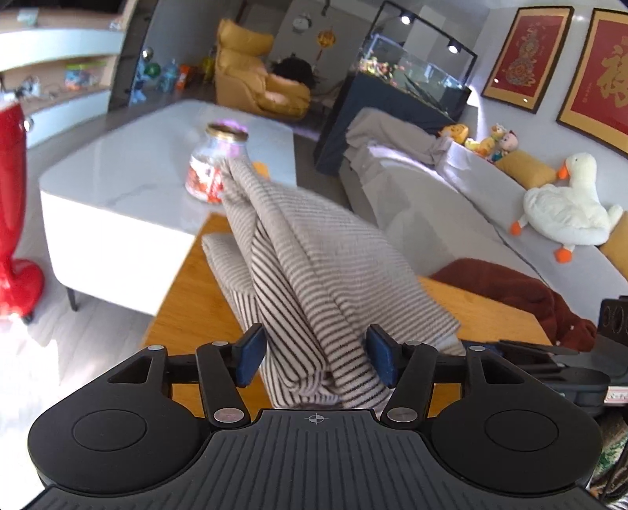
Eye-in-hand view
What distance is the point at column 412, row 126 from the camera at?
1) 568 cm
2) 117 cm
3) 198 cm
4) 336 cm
3) 198 cm
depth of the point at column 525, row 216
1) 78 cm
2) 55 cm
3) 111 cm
3) 111 cm
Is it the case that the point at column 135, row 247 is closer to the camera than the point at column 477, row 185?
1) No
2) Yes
2) Yes
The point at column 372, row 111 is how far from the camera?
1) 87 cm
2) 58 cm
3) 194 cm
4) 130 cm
3) 194 cm
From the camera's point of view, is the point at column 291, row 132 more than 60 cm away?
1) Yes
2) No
1) Yes
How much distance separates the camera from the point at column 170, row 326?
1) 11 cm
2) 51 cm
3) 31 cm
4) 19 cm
4) 19 cm
